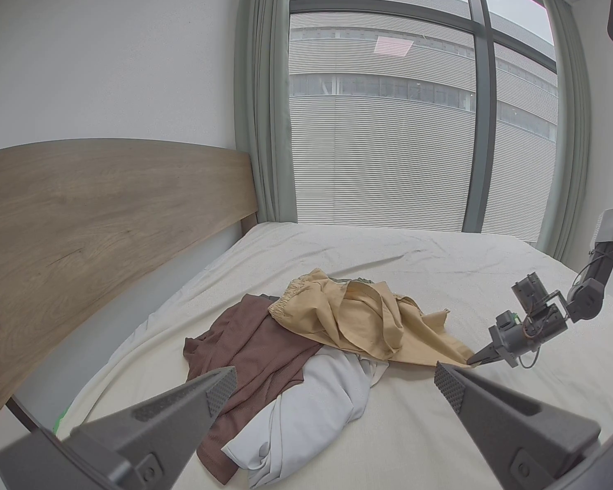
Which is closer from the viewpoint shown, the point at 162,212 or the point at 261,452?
the point at 261,452

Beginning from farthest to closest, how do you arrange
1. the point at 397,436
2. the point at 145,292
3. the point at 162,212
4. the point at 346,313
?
the point at 162,212 > the point at 145,292 > the point at 346,313 > the point at 397,436

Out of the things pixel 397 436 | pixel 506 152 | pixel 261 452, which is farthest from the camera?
pixel 506 152

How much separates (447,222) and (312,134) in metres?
1.194

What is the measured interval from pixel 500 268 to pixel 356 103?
51.64 inches

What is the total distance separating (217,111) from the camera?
104.5 centimetres

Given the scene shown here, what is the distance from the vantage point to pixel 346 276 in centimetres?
71.3

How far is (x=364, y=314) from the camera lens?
0.426 metres

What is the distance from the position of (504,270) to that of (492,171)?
3.077ft

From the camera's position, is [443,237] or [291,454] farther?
[443,237]

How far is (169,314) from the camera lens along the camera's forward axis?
515 mm

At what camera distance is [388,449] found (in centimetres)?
21.4

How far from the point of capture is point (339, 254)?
0.913 m

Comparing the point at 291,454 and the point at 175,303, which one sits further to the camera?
the point at 175,303

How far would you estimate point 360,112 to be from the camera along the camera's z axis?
1287mm

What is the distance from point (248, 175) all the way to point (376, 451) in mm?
1405

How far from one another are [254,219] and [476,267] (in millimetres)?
1322

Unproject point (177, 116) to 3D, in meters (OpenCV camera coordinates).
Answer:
(-0.525, -0.518, 0.725)

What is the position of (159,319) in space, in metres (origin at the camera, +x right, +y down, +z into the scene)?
(-0.397, 0.189, 0.489)

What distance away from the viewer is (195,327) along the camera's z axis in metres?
0.478

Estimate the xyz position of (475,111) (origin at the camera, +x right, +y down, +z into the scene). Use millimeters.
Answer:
(1213, -1029, 1145)

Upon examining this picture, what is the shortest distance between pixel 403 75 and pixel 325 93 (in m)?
0.557

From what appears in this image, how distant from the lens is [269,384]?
0.308m
